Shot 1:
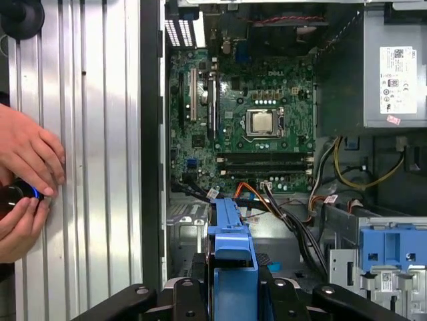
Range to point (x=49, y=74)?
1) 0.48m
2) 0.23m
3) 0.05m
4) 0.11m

1) 0.48m

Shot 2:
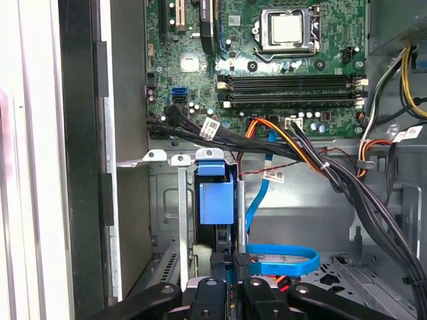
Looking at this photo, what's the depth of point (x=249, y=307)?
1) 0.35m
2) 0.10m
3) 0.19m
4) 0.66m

2) 0.10m

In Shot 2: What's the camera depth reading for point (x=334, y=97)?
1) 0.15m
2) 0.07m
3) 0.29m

3) 0.29m

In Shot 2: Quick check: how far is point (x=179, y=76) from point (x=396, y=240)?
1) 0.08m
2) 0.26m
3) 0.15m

2) 0.26m

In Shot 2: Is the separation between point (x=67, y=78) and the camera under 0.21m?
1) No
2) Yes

2) Yes

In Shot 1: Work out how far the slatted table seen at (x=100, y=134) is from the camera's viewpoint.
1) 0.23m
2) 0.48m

2) 0.48m

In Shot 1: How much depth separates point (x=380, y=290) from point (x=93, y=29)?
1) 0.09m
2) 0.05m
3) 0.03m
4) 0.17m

4) 0.17m

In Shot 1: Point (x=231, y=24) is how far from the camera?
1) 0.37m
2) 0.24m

1) 0.37m

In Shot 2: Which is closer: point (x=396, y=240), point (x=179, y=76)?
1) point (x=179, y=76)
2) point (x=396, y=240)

2) point (x=396, y=240)

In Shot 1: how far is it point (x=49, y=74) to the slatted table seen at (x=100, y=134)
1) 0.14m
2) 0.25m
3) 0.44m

1) 0.14m

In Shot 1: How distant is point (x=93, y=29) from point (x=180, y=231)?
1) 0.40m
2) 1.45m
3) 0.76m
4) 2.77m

1) 0.40m

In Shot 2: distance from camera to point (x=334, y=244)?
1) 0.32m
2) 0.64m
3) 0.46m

1) 0.32m

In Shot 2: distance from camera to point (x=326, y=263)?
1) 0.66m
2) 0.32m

2) 0.32m

